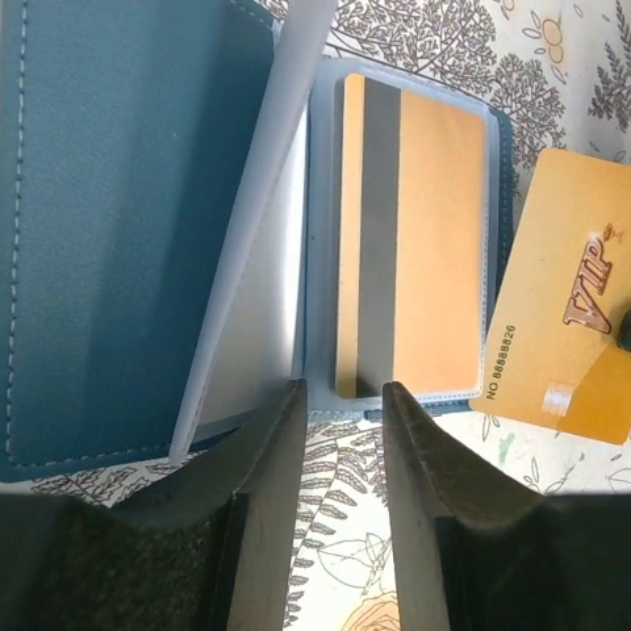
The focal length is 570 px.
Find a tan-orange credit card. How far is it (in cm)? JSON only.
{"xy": [611, 217], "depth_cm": 17.1}
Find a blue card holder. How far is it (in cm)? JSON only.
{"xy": [132, 79], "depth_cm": 12.3}
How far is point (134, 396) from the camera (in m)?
0.128
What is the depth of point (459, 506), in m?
0.070
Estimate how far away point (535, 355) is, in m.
0.178
